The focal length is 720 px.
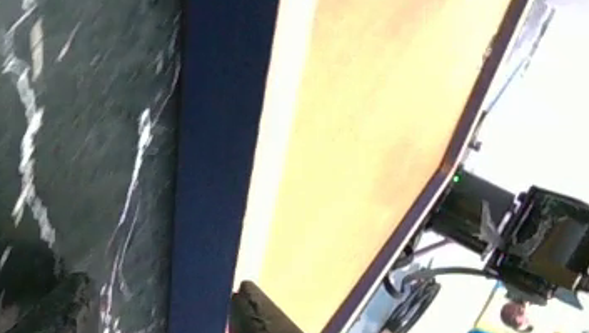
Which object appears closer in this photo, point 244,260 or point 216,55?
point 216,55

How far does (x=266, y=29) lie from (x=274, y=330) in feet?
0.171

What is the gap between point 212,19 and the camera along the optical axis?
133 millimetres

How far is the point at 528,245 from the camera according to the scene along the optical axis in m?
0.634

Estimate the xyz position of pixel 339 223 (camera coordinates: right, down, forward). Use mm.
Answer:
(19, 26, 332)

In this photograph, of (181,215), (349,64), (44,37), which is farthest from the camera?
(349,64)

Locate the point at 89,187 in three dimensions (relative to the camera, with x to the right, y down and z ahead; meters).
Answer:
(-0.039, 0.004, 0.132)

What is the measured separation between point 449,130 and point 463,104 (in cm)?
1.9

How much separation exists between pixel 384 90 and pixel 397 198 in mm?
179

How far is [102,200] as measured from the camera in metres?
0.138

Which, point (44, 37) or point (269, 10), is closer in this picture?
point (44, 37)

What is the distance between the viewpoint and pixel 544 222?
633mm

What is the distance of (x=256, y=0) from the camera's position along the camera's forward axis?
12.5 centimetres

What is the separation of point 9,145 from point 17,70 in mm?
13

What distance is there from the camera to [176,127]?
0.502 ft

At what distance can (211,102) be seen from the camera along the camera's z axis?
145 mm

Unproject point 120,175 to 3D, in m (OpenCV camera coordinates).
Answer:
(-0.035, 0.002, 0.141)

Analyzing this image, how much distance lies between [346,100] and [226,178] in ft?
0.298

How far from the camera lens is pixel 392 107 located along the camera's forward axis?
30.4cm

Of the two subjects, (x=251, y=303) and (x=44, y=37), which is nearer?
(x=44, y=37)

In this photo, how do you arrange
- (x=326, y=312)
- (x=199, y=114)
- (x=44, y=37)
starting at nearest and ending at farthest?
(x=44, y=37)
(x=199, y=114)
(x=326, y=312)

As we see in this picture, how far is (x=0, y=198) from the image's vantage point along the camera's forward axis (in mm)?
108
